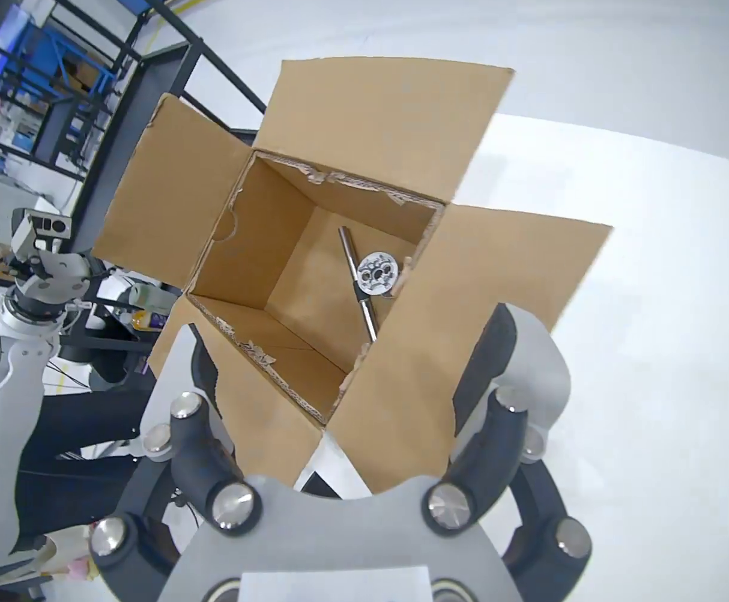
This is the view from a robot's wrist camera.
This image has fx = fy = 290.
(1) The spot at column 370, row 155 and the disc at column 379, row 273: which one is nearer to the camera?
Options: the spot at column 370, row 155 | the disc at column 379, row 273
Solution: the spot at column 370, row 155
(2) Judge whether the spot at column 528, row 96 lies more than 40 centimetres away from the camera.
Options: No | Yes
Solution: Yes
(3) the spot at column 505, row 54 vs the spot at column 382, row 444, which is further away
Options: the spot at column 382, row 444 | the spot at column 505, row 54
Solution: the spot at column 505, row 54
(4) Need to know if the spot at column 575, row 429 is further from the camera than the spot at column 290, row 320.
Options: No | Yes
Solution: No
